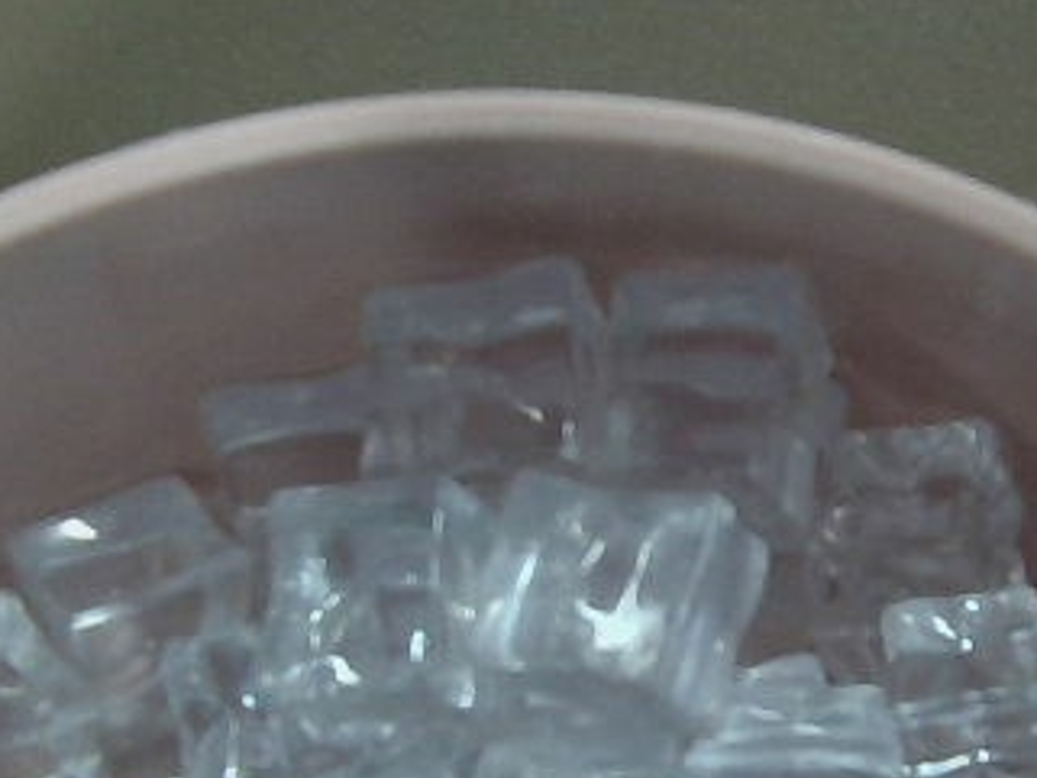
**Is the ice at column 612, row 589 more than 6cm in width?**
nope

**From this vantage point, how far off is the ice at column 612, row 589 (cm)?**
15.3

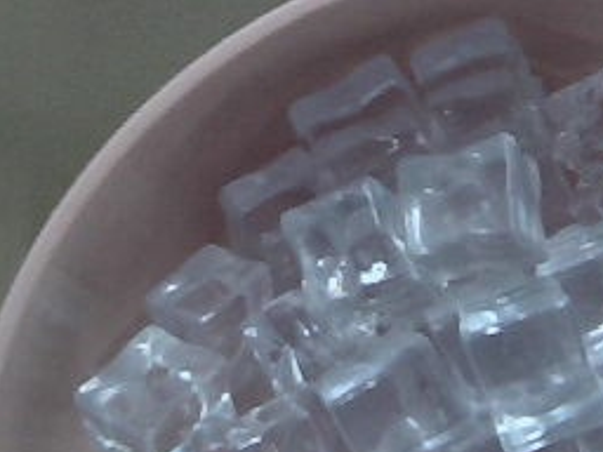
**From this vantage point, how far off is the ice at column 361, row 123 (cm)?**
22.4

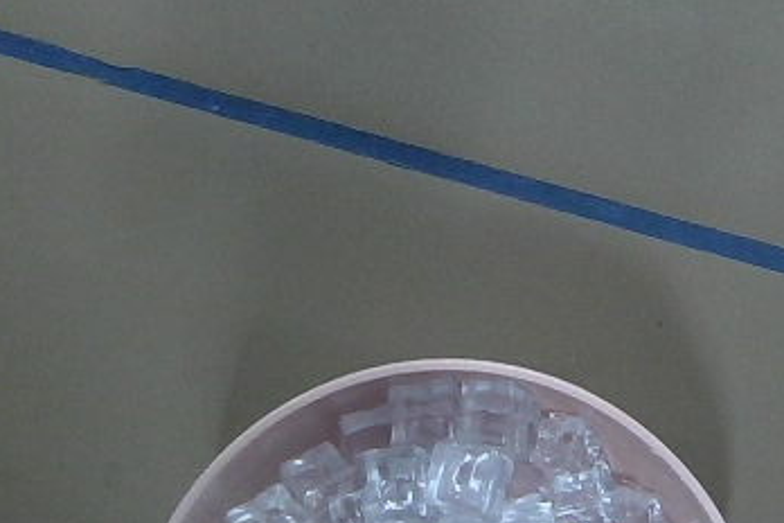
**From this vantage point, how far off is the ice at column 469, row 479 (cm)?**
36.1

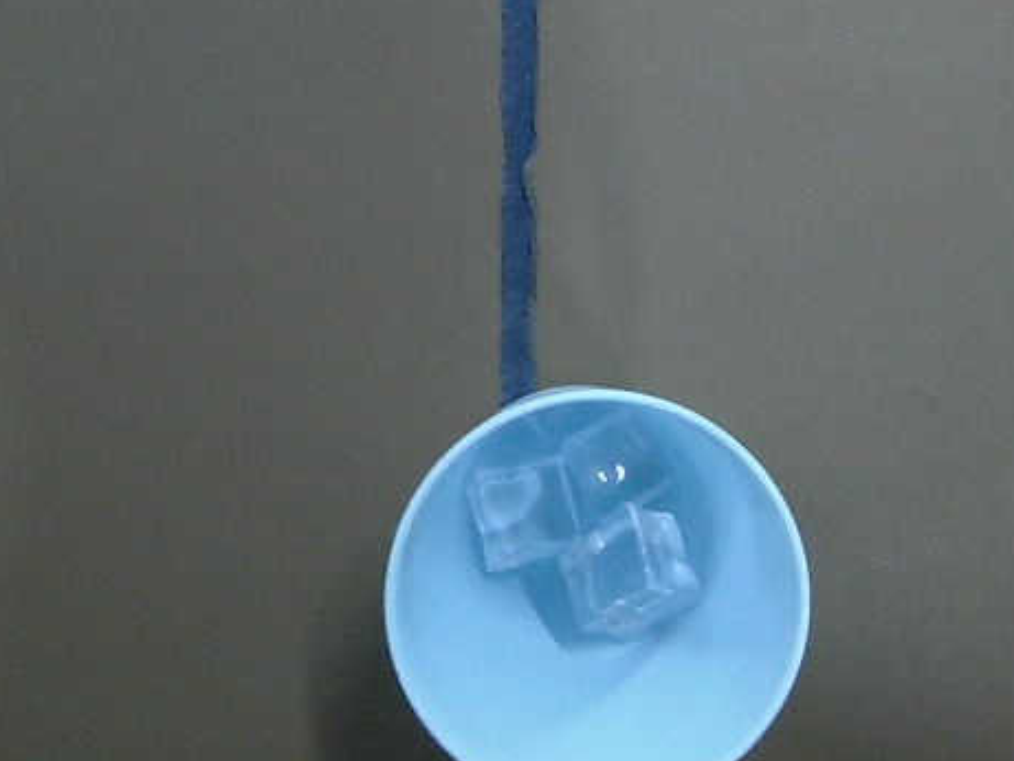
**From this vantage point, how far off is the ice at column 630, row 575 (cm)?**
25.6

